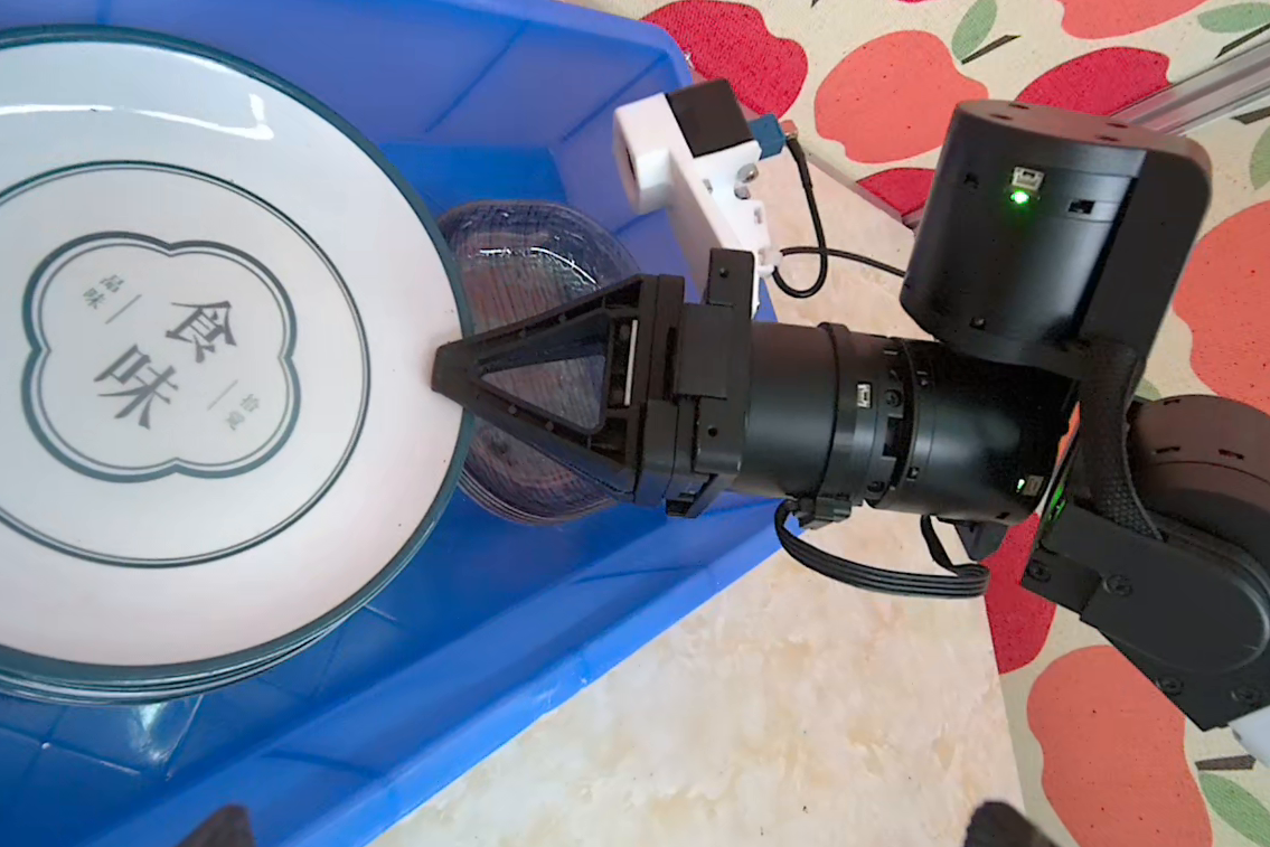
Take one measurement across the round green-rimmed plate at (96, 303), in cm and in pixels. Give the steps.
True size ≈ 17.2 cm
Edges: (92, 699), (99, 28)
Size in the image = sqrt((99 - 92)^2 + (699 - 28)^2) = 671 px
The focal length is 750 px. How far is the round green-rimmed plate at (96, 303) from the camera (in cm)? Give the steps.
Distance from the camera = focal length * true size / size in the image = 750 * 17.2 / 671 = 19.2 cm
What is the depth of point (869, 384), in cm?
23.6
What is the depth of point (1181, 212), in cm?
19.0
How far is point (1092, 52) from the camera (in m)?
0.658
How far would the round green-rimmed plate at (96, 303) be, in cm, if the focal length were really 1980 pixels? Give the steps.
Distance from the camera = focal length * true size / size in the image = 1980 * 17.2 / 671 = 50.8 cm
